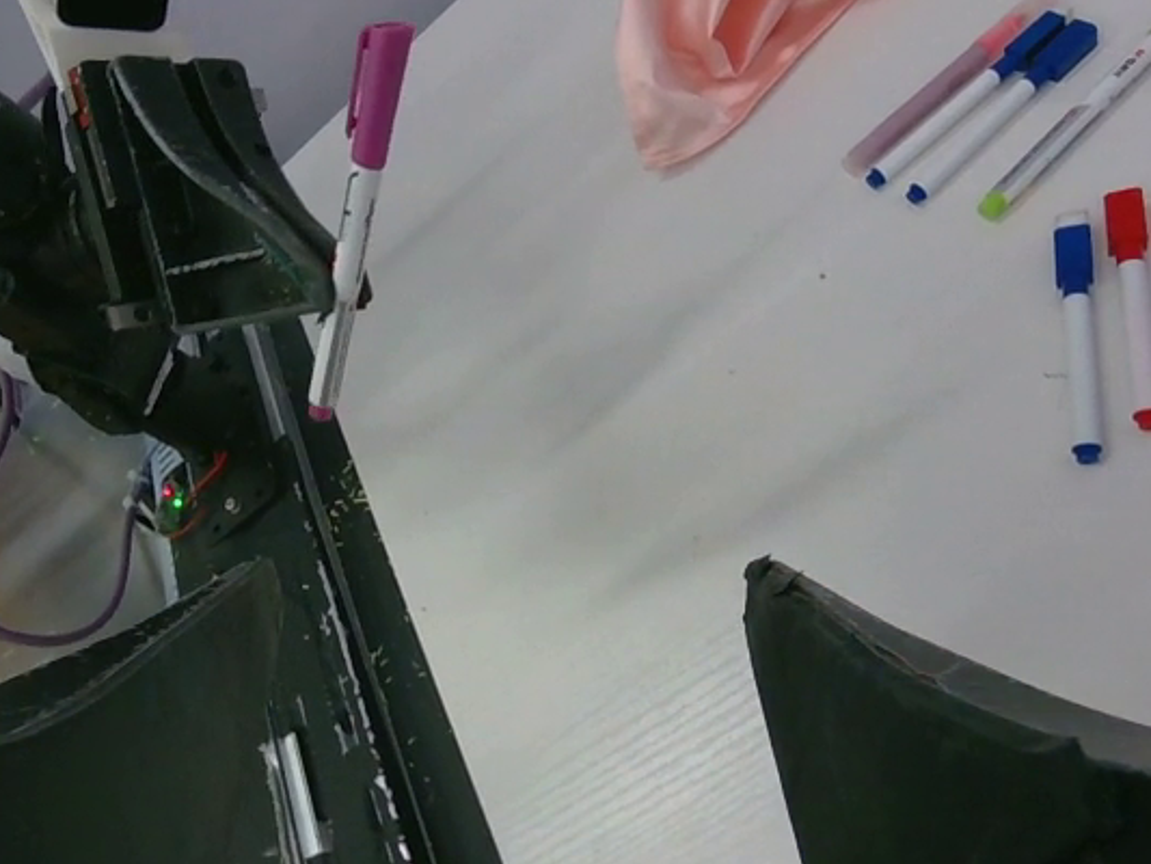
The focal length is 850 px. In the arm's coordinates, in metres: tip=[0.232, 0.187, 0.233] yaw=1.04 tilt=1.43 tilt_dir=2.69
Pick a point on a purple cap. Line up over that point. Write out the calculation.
Purple cap: pixel (383, 44)
Going straight down, the gripper lands at: (816, 775)
Gap right in the image ≈ -0.033 m
Gap up in the image ≈ 0.161 m
Image right, in the arm's axes = (cos(yaw), sin(yaw)) = (cos(1.04), sin(1.04)) = (0.506, 0.862)
Image up, in the arm's axes = (-sin(yaw), cos(yaw)) = (-0.862, 0.506)
Move = gap right · image right + gap up · image up = -0.033 · (0.506, 0.862) + 0.161 · (-0.862, 0.506) = (-0.155, 0.053) m
Target = tip + move = (0.232, 0.187) + (-0.155, 0.053) = (0.077, 0.240) m
Distance to move = √((-0.155)² + 0.053²) = 0.164 m
Lined up before moving (within 0.02 m)? 0.164 ≥ 0.02, so no
